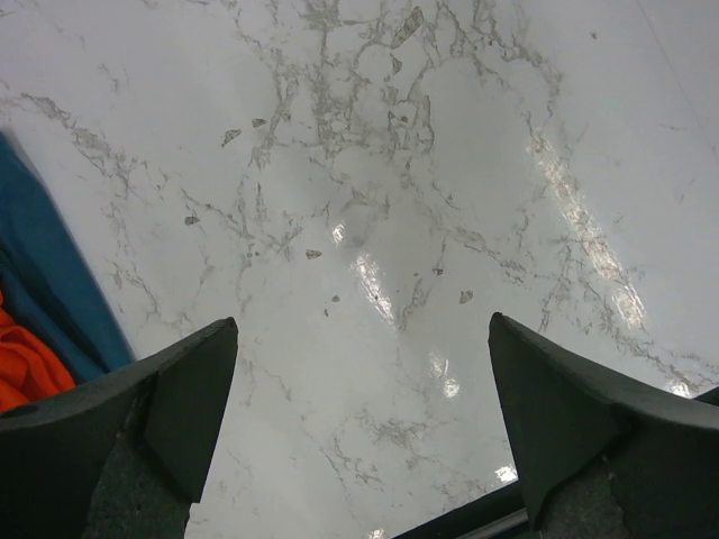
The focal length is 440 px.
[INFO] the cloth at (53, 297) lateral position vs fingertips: 220mm left.
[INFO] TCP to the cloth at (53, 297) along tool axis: 103mm.
